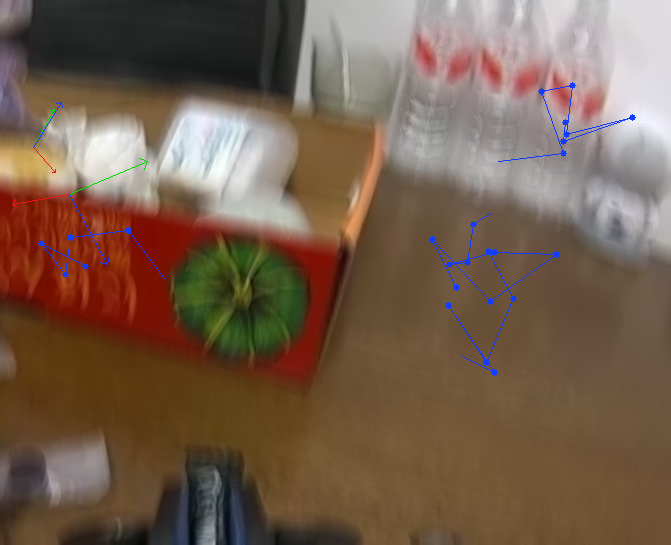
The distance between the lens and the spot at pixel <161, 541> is 89mm.
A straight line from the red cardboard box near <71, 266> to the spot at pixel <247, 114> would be 223mm long.
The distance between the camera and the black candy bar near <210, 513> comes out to 115mm.
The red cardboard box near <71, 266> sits 259mm from the camera.
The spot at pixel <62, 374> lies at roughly 246mm from the camera.
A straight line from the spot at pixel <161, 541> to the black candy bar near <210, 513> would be 26mm long.
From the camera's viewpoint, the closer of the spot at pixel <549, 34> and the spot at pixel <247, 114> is the spot at pixel <247, 114>.
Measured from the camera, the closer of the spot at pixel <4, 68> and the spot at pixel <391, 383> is the spot at pixel <391, 383>.
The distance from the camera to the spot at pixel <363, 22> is 593mm.
